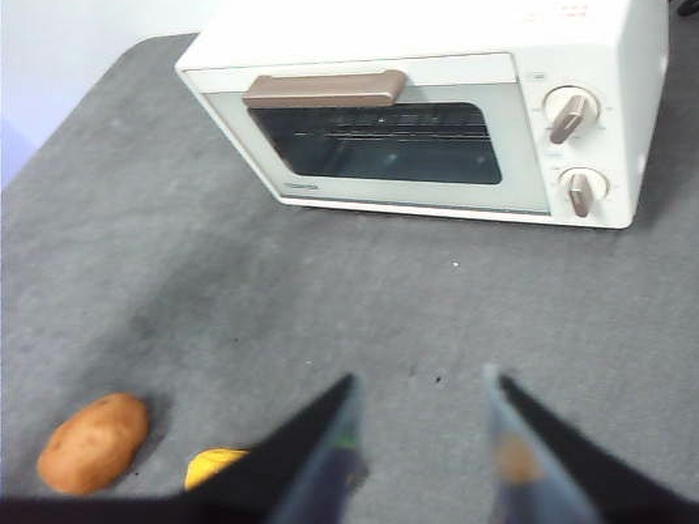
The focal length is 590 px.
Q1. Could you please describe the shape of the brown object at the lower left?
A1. A rounded oval

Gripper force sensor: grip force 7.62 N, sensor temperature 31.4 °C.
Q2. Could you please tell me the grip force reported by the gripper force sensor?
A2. The grip force is 7.62 N.

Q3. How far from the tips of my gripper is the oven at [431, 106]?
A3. 339 millimeters in a straight line.

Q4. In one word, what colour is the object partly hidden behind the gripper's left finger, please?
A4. Yellow

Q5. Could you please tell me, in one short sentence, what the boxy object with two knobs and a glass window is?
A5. It is a toaster oven.

